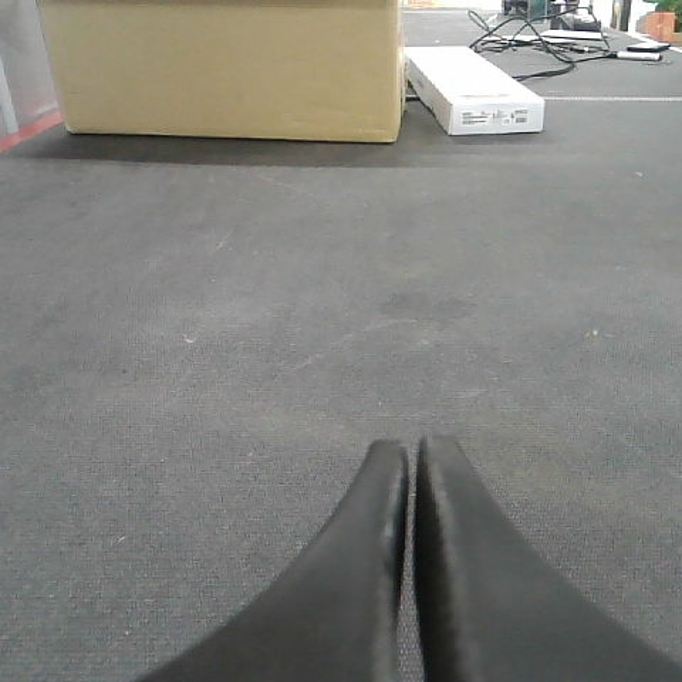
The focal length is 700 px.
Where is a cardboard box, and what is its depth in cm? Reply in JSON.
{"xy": [294, 70], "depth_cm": 92.4}
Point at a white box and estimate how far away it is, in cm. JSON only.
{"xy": [506, 103], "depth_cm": 101.1}
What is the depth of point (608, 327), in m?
0.502
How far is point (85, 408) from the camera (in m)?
0.409
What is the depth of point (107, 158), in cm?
88.6
